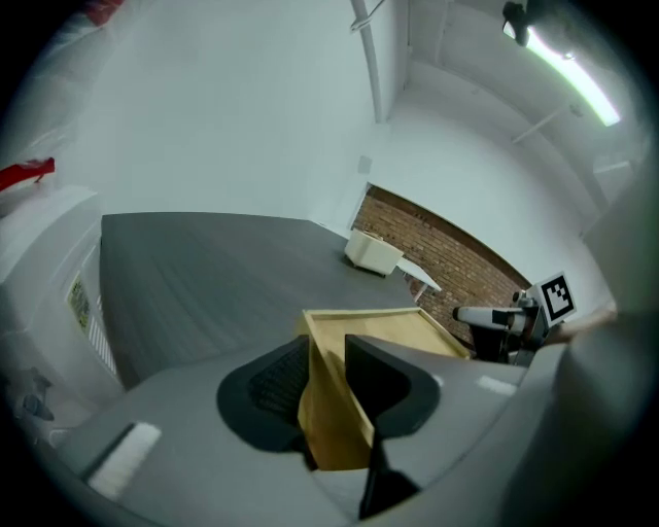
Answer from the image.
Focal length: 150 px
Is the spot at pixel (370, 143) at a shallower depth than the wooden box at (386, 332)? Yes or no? no
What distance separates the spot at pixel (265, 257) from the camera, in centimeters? around 36.0 centimeters
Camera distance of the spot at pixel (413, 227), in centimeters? around 182.0 centimeters
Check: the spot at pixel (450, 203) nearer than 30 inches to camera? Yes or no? no
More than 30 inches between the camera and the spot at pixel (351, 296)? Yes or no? no
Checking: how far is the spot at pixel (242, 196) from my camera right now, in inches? around 22.5 inches
